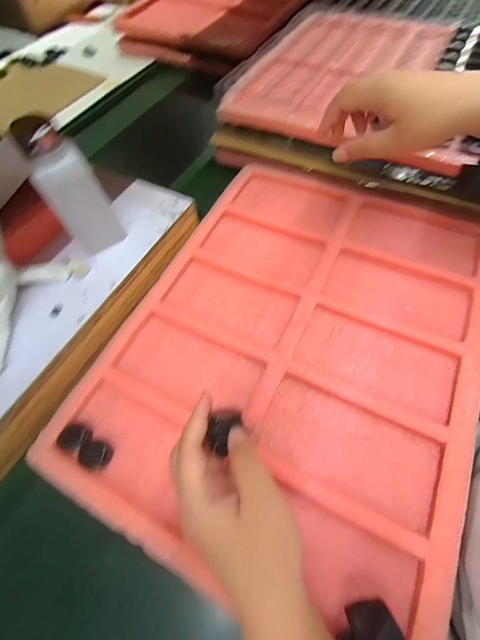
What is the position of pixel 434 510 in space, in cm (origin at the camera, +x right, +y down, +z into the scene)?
(16.6, 16.3, 25.3)

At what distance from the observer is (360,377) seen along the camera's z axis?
1.042ft

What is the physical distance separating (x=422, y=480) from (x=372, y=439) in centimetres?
5.1

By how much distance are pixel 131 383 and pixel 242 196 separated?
0.31 metres

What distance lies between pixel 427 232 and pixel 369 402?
26.2 centimetres

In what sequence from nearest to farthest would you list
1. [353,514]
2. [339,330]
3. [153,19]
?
[353,514] → [339,330] → [153,19]

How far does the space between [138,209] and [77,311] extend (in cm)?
16.0

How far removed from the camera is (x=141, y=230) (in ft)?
1.24

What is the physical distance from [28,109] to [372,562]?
104.1cm

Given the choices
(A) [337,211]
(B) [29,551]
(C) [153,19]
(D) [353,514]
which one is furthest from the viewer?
(C) [153,19]

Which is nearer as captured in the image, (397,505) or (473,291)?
(397,505)

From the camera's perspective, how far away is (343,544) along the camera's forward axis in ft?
0.82

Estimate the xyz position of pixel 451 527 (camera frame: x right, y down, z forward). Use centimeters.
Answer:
(17.4, 17.0, 24.3)

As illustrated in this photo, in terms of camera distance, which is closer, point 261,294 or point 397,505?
point 397,505

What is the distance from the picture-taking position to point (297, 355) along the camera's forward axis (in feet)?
1.08

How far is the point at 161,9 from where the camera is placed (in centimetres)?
79.6

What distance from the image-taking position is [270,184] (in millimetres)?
471

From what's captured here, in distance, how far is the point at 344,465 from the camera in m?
0.28

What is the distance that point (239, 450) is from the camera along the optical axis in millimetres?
205

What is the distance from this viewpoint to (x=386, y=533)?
0.25 m

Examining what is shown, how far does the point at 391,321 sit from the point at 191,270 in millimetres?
254

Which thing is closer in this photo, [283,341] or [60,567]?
[283,341]

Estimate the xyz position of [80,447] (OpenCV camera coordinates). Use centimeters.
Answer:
(-15.9, 12.8, 29.6)
